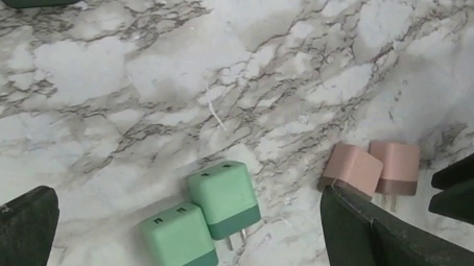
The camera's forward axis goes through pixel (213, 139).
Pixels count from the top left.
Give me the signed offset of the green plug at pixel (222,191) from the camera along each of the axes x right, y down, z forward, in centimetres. (0.7, 3.6, 31.4)
